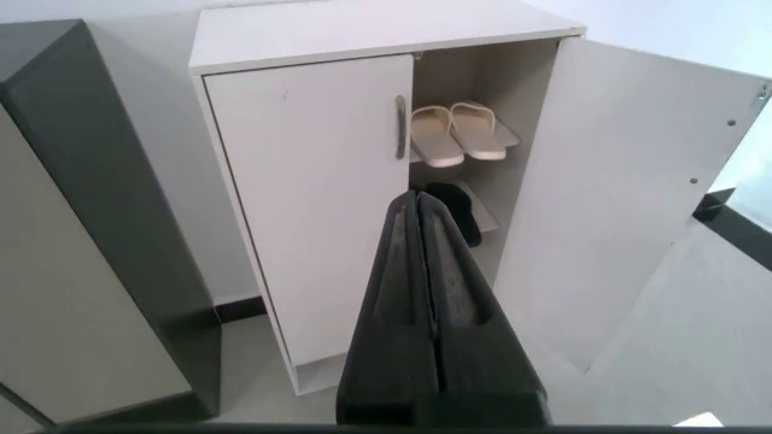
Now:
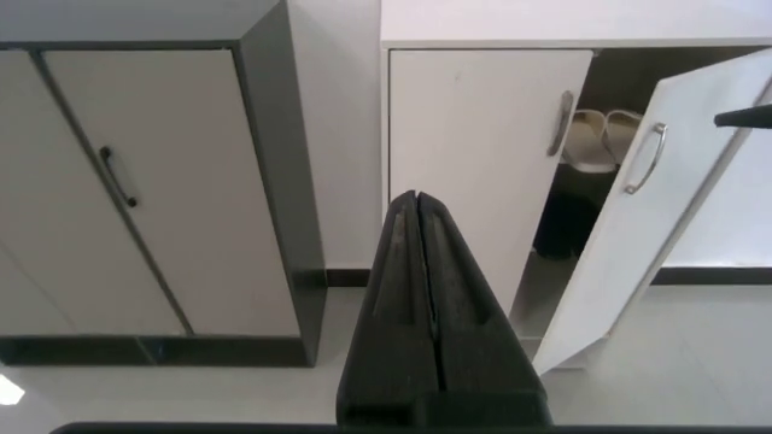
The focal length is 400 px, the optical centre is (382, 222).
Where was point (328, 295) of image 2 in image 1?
[224, 333]
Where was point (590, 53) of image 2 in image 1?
[410, 57]
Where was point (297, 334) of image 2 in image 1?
[185, 388]
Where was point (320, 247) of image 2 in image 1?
[201, 284]
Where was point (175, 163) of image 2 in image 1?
out of view
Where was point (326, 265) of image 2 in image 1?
[213, 302]
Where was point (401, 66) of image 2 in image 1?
[219, 92]
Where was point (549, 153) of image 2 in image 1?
[397, 156]
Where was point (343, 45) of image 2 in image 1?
[172, 67]
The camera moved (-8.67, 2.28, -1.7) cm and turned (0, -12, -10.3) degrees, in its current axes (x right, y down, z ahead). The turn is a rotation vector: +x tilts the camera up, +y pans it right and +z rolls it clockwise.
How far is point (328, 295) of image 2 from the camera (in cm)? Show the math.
Same point in image 1: (224, 333)
Lens distortion: small
With the camera's turn undone = (224, 333) rotated by (0, 12, 10.3) degrees = (298, 305)
Parallax in x = 298 - 328 = -30 px
Pixels from centre = 298 - 382 = -84 px
Depth = (focal length × move right - pixels from centre × move ahead) / parallax = (400 × (-8.67) - (-84) × (-1.7)) / (-30) = (-3468 - 142.8) / (-30) = -3610.8 / (-30) = 120.4 cm
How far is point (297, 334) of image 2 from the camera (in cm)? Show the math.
Same point in image 1: (185, 388)
Lens distortion: small
With the camera's turn undone = (185, 388) rotated by (0, 12, 10.3) degrees = (257, 347)
Parallax in x = 257 - 297 = -40 px
Pixels from centre = 257 - 382 = -125 px
Depth = (focal length × move right - pixels from centre × move ahead) / parallax = (400 × (-8.67) - (-125) × (-1.7)) / (-40) = (-3468 - 212.5) / (-40) = -3680.5 / (-40) = 92.0 cm
